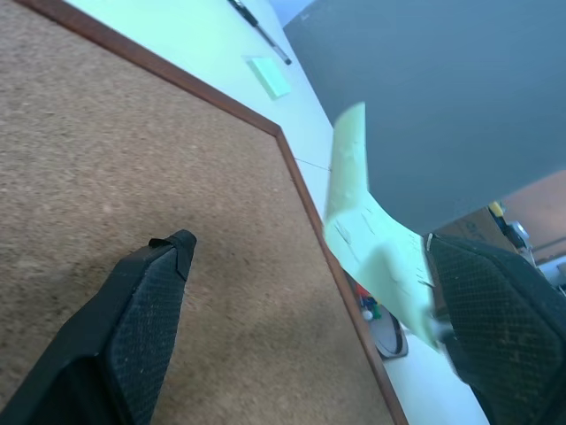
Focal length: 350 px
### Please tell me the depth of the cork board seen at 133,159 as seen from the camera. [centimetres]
~15.4 cm

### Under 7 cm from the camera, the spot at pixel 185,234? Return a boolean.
false

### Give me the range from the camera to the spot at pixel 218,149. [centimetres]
~22.0 cm

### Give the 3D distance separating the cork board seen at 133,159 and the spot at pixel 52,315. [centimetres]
~7.8 cm

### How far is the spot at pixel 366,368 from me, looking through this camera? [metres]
~0.241 m

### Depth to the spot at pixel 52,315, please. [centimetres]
~9.8 cm

